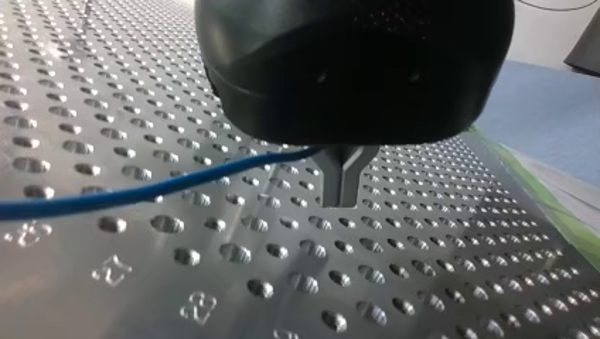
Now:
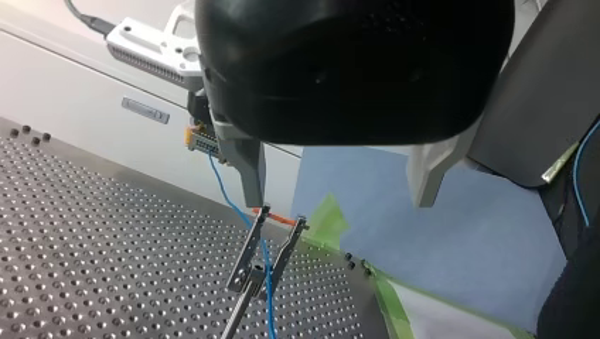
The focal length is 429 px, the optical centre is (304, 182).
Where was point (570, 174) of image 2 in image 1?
out of view
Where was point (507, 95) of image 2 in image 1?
out of view
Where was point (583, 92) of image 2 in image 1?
out of view
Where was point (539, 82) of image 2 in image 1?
out of view
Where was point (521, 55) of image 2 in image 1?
out of view
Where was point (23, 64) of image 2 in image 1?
out of view
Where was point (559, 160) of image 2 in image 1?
out of view
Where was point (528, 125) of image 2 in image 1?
out of view
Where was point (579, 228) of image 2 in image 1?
out of view
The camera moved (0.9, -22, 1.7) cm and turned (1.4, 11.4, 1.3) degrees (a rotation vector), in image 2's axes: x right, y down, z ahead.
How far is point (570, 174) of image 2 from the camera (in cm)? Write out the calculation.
In image 1: out of view, so can't triangulate
Estimated depth ≈ 109.2 cm
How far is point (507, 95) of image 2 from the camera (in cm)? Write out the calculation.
In image 1: out of view, so can't triangulate
Estimated depth ≈ 122.3 cm
